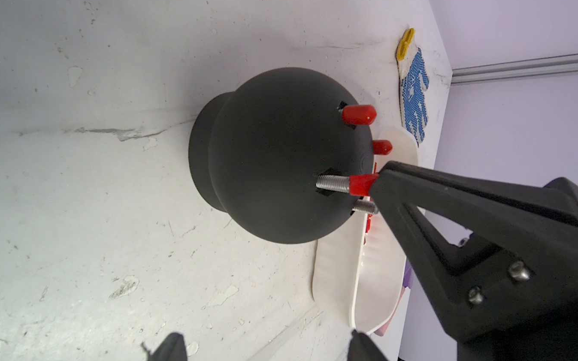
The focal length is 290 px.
1. How distant is the tabletop seen at (44, 199) from the protruding screw seen at (334, 181) (inches)?
6.3
2. camera to point (395, 72) distance pls
[inches]
20.0
3. What depth does the camera see the tabletop seen at (44, 199) at (inches)?
6.0
4. If you stretched a string from point (31, 121) straight to point (7, 226), how long would it be (inches)?
2.1
